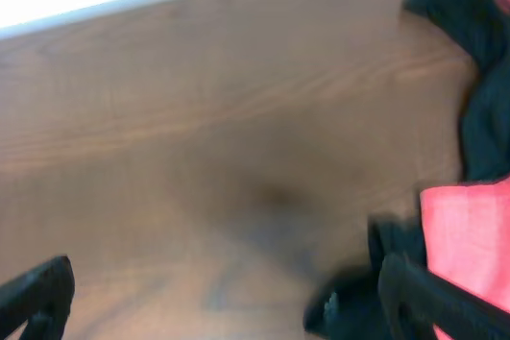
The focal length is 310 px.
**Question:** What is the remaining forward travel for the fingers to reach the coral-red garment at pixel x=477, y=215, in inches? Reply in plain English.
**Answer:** Along the gripper's pointing direction, the coral-red garment at pixel x=477, y=215 lies ahead of the fingertips by 7.2 inches.

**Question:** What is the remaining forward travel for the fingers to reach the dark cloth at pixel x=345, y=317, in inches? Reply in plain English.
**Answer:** Along the gripper's pointing direction, the dark cloth at pixel x=345, y=317 lies ahead of the fingertips by 5.1 inches.

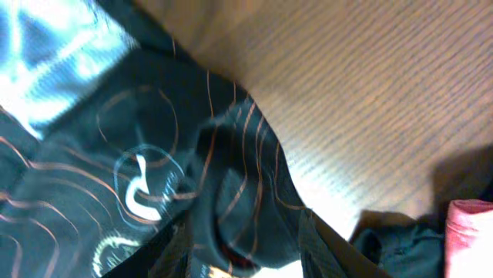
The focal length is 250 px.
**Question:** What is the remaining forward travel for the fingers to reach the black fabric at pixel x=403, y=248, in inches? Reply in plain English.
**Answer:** Along the gripper's pointing direction, the black fabric at pixel x=403, y=248 lies ahead of the fingertips by 1.9 inches.

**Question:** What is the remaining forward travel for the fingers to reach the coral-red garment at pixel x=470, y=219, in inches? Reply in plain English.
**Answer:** Along the gripper's pointing direction, the coral-red garment lies ahead of the fingertips by 1.6 inches.

